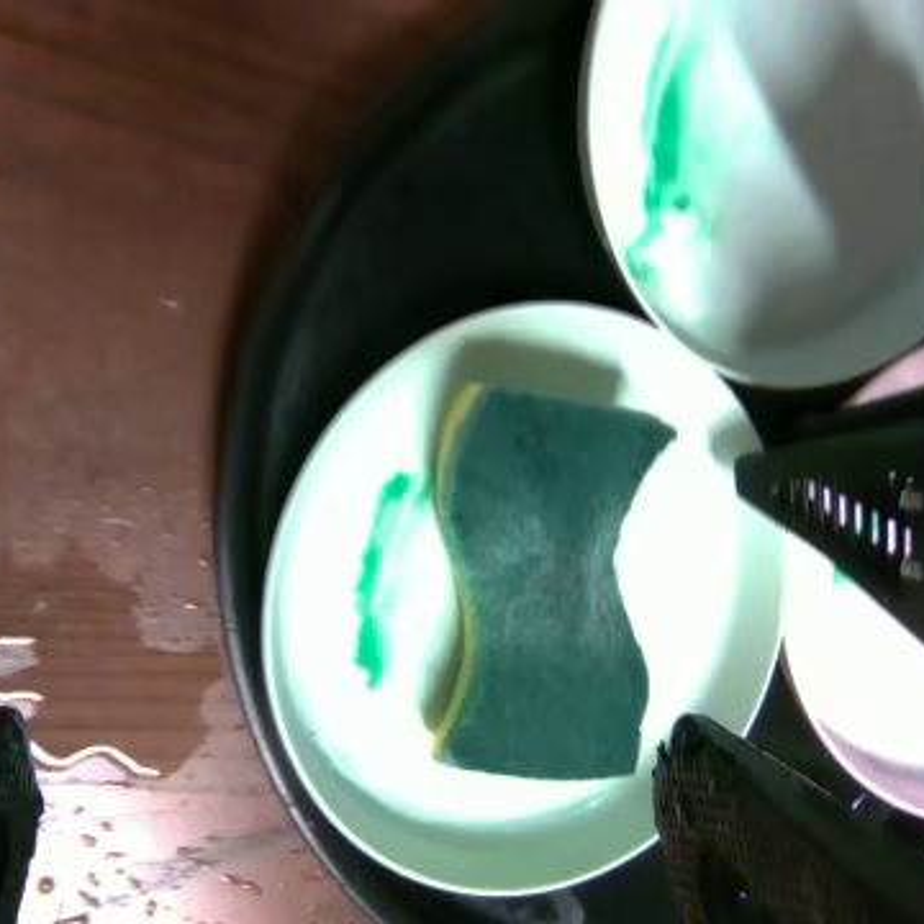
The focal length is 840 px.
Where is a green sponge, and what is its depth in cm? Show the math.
Position in the image: (542, 460)
Edges: (522, 776), (559, 401)
Size in the image = √((559 − 522)² + (776 − 401)²) = 377 px
Real size ≈ 11.2 cm
Distance from the camera = focal length × real size / size in the image = 840 × 11.2 / 377 = 25.0 cm
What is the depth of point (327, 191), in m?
0.245
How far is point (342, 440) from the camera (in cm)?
24.4
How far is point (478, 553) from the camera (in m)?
0.242
